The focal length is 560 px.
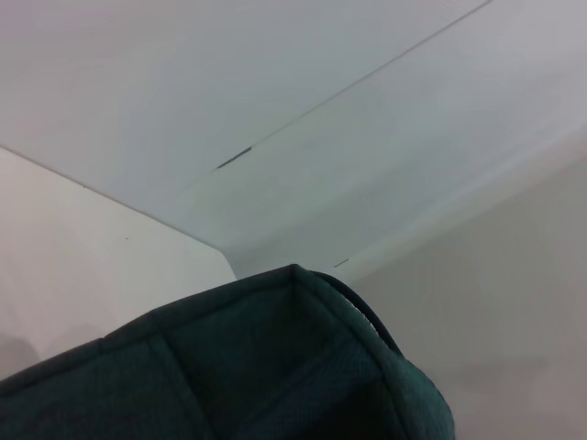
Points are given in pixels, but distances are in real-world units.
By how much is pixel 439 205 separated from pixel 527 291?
45.3cm

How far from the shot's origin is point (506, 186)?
134.9 cm

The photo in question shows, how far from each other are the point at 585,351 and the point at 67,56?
4.839 feet

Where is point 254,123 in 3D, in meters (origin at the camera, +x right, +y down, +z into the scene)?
(-0.033, -0.100, 0.562)

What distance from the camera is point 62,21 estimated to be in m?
0.353

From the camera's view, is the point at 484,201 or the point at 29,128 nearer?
the point at 29,128

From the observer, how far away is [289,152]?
2.154 feet

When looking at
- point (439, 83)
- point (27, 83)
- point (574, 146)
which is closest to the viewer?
point (27, 83)

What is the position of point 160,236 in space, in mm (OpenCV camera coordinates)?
(-146, 16, 643)

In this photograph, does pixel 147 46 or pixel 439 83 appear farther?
pixel 439 83

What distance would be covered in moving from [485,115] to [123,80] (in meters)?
0.597

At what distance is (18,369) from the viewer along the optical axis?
32.7 centimetres

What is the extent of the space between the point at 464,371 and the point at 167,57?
1.307 meters

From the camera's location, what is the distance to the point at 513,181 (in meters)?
1.329

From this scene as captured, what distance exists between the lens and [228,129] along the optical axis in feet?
1.812

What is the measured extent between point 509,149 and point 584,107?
0.151 metres

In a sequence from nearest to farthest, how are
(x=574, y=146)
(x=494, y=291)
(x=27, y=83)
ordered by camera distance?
(x=27, y=83)
(x=574, y=146)
(x=494, y=291)

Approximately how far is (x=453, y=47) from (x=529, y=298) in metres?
1.050

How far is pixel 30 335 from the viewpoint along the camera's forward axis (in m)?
0.354

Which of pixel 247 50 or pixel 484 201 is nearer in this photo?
pixel 247 50

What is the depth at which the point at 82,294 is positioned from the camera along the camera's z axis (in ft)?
1.412

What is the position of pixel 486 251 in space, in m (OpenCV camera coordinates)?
(0.529, 0.078, 1.497)

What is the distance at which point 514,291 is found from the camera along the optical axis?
1.483m
